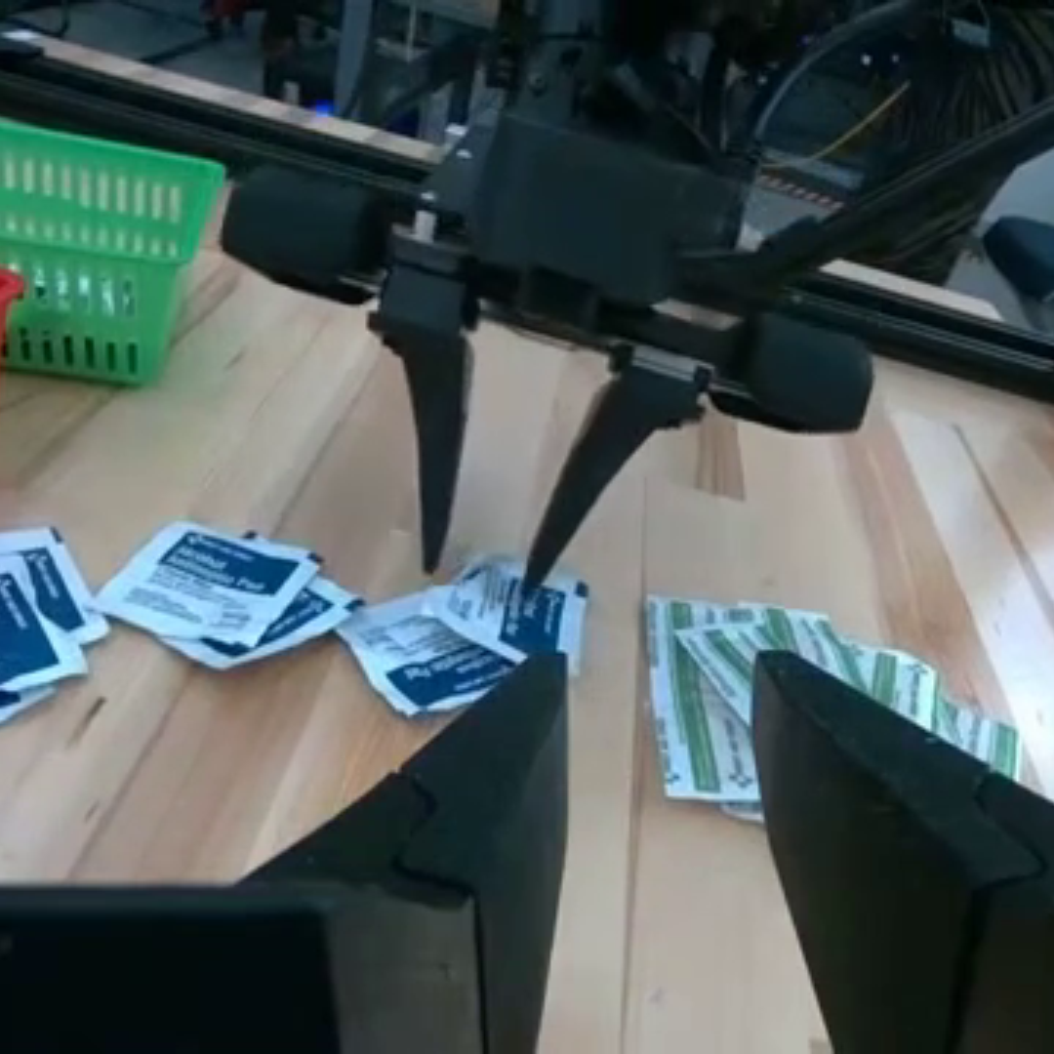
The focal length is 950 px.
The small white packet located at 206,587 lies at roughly twenty-seven centimetres from the camera.
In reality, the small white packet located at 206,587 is five centimetres wide.
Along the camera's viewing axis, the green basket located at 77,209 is thirty-nine centimetres out.
